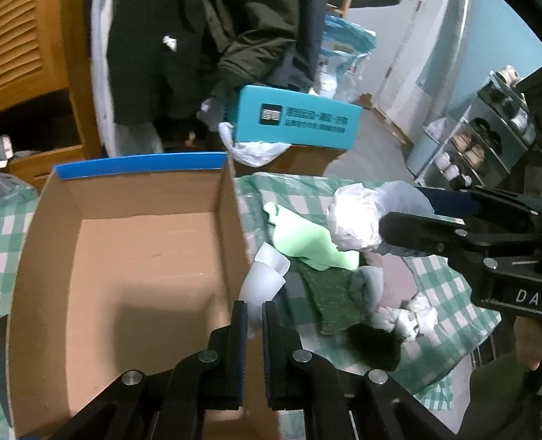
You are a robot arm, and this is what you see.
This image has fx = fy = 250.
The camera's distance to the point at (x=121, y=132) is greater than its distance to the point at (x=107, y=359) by 36.8 centimeters.
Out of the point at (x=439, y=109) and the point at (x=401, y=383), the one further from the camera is the point at (x=439, y=109).
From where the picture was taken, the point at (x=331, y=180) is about 44.3 centimeters away.
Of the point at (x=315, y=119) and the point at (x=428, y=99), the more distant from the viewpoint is the point at (x=428, y=99).
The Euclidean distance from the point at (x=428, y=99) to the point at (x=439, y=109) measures 23.0 centimeters.
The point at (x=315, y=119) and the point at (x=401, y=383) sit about 57.6 centimeters from each other.
